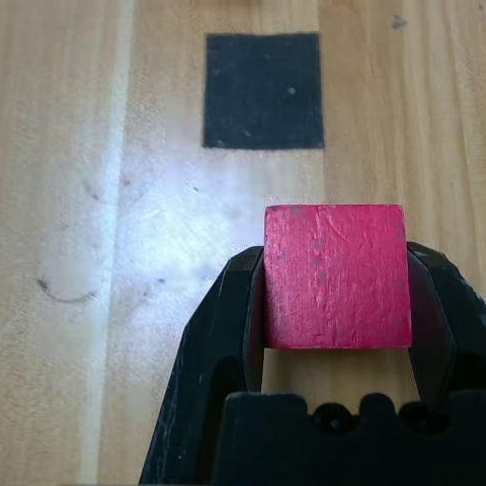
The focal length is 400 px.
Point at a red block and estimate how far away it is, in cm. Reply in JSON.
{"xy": [334, 258], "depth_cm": 10.9}
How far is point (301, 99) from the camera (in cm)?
16.5
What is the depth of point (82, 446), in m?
0.133
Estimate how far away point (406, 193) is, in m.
0.156
